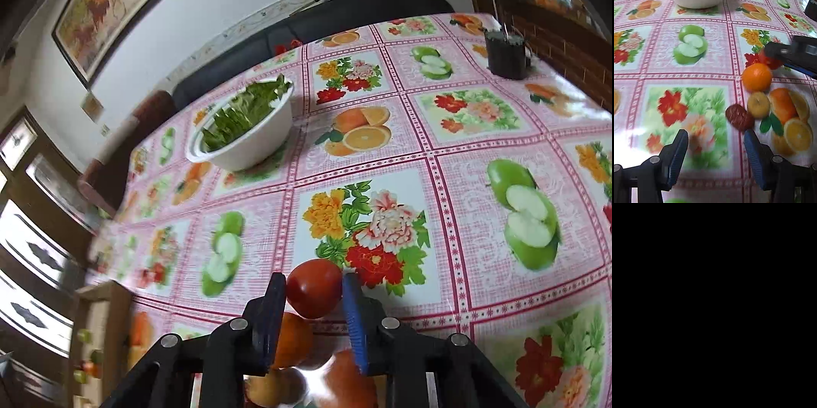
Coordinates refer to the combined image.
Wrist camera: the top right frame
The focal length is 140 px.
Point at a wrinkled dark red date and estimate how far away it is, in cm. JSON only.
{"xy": [738, 117], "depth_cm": 13.6}
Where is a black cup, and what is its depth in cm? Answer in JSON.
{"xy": [814, 9], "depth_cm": 27.6}
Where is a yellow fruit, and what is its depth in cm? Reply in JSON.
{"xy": [758, 104], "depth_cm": 14.0}
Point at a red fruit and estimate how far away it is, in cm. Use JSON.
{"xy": [773, 63], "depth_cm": 15.7}
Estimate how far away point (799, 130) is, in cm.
14.7
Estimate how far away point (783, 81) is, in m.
0.179
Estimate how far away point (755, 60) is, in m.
0.192
